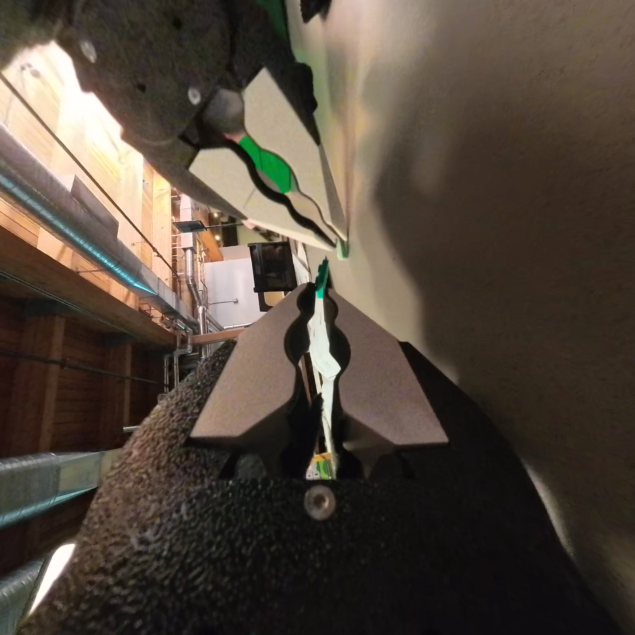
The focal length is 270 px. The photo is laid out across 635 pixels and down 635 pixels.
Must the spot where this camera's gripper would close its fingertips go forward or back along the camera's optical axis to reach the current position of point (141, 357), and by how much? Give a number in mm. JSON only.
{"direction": "forward", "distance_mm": 4502}

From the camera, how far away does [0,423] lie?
2.397 metres

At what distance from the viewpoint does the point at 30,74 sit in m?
3.268

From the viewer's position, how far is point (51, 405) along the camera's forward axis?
2.576 meters

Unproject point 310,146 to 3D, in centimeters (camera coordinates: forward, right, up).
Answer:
(14.5, -0.4, 9.3)

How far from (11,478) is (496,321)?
119.91 inches

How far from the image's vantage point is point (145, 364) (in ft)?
15.462

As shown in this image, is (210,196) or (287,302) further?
(210,196)

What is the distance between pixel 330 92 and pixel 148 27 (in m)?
0.111

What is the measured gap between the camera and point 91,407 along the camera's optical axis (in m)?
3.471

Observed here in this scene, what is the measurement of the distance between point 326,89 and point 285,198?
9.0 centimetres

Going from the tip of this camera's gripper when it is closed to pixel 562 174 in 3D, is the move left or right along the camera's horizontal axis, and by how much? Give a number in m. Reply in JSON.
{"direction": "right", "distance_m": 0.045}

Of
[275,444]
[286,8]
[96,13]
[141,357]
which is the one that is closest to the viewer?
[275,444]

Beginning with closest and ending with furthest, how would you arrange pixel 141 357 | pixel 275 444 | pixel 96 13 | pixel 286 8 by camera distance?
pixel 275 444, pixel 96 13, pixel 286 8, pixel 141 357

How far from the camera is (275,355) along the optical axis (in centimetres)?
8.9

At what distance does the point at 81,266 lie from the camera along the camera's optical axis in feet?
10.628

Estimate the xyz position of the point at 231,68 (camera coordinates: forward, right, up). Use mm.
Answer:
(125, -40, 117)

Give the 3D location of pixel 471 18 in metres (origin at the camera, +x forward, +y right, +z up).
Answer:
(0.063, 0.037, 0.071)

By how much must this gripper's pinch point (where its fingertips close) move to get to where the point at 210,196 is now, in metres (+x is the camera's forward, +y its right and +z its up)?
(0.005, -0.063, 0.056)

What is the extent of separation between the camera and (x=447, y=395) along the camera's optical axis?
76mm

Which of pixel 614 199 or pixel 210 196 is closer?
pixel 614 199

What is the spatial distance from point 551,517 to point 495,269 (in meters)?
0.060

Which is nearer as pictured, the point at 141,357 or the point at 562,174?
the point at 562,174

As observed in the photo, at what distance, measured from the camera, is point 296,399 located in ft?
0.242

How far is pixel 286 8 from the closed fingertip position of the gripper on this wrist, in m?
0.336

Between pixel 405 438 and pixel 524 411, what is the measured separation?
0.098ft
